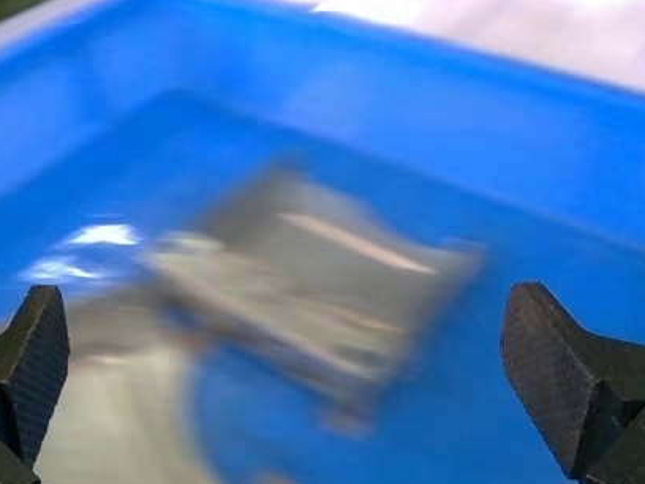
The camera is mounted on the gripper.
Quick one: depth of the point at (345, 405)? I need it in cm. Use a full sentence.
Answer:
The distance between the lens and the point at (345, 405) is 26.3 centimetres.
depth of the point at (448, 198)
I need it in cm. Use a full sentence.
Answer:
Relative to the camera, the point at (448, 198) sits at a depth of 36.0 centimetres.
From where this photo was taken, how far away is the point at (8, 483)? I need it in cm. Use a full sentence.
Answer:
The point at (8, 483) lies at roughly 8.8 centimetres from the camera.
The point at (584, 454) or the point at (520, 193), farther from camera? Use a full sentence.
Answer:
Looking at the point at (584, 454) and the point at (520, 193), the one further back is the point at (520, 193).
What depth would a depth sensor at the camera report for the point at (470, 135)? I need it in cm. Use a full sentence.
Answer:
Along the camera's viewing axis, the point at (470, 135) is 35.3 centimetres out.
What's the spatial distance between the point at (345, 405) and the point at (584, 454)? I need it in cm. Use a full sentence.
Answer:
Between the point at (345, 405) and the point at (584, 454), the distance is 14.3 centimetres.
